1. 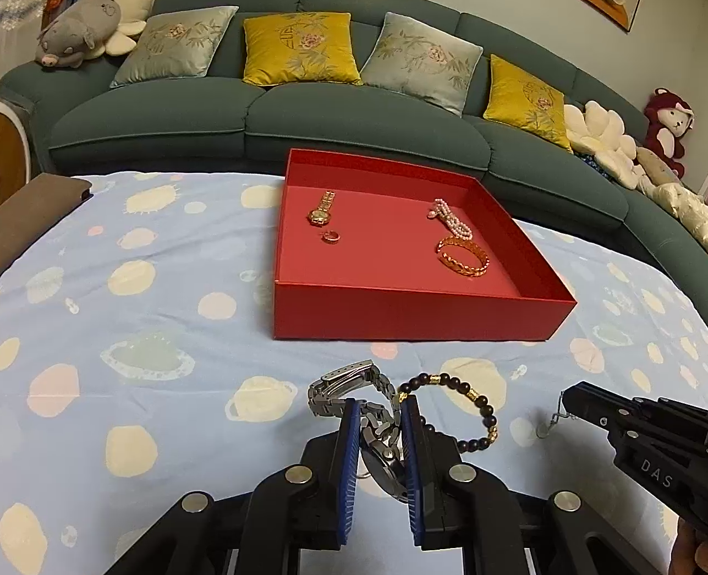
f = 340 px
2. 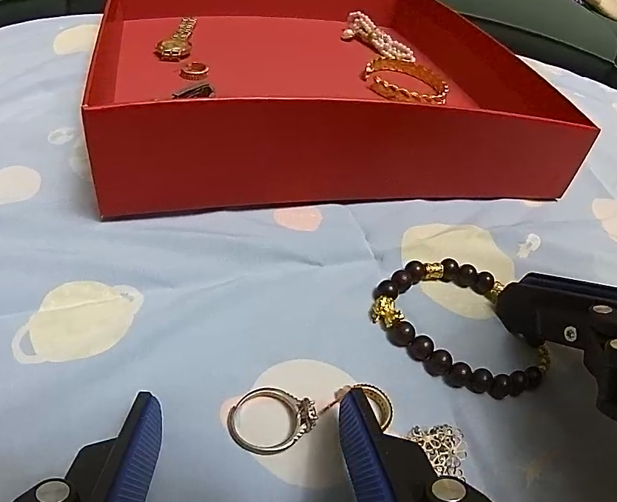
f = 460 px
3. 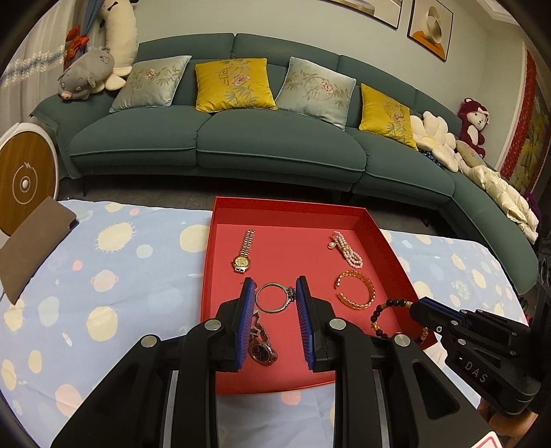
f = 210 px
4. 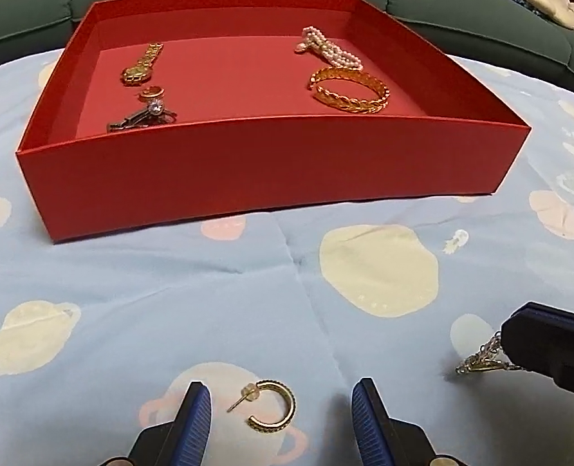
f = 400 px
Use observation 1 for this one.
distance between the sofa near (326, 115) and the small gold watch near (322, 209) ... 24.2 inches
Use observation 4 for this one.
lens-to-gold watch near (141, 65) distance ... 10.7 inches
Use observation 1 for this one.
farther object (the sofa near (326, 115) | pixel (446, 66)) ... pixel (446, 66)
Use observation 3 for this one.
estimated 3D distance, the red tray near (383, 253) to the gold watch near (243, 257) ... 7.8 inches
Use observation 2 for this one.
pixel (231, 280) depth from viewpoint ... 6.1 inches
